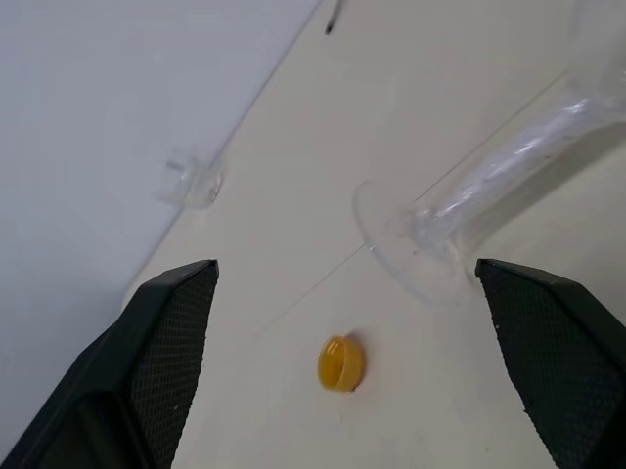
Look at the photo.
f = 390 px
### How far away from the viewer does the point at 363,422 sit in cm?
21.1

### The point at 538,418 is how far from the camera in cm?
7.6

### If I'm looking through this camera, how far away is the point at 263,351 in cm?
32.4

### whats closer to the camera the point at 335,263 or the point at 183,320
point at 183,320

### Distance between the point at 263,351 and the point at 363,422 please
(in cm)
13.2

